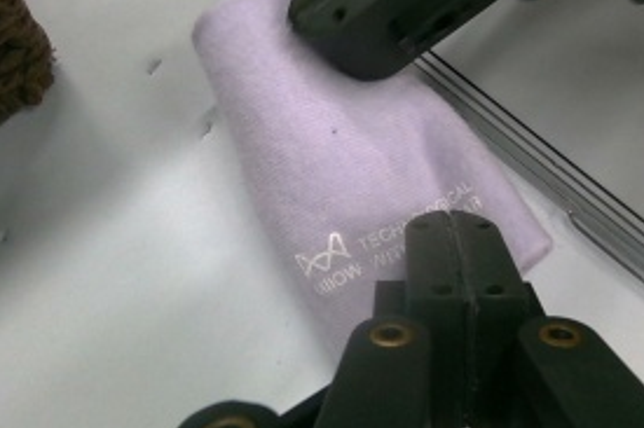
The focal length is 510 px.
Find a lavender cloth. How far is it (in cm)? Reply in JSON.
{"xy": [361, 155], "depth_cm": 9.6}
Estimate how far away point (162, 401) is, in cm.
10.8
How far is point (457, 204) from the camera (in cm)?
10.3
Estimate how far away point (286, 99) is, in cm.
9.6
